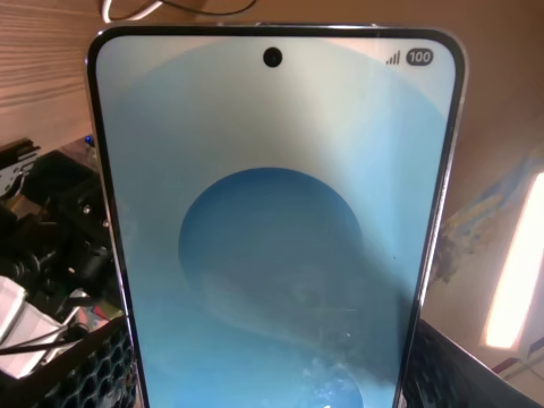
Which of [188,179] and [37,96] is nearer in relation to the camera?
[188,179]

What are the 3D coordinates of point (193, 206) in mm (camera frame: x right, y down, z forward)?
(-18, 1, 84)

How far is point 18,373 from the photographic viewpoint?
1.716 ft

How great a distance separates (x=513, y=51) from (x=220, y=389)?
93.7 centimetres

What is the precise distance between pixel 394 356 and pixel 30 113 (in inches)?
22.70

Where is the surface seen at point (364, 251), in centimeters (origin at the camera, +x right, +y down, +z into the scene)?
(2.2, 1.1, 8.6)

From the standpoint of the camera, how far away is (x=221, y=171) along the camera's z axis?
0.081 metres

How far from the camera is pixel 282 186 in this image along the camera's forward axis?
0.082 meters

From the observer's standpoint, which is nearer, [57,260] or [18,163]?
[57,260]

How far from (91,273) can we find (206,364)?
0.386 m

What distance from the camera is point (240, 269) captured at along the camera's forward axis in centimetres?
8.9

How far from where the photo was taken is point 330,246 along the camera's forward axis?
86mm

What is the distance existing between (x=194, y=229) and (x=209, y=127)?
0.078ft

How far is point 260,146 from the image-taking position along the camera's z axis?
79 mm

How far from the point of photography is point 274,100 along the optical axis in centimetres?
7.5

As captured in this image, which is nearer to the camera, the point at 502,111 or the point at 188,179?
the point at 188,179

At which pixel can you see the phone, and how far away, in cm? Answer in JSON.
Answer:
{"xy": [274, 227], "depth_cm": 8.5}

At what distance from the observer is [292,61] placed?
0.073m
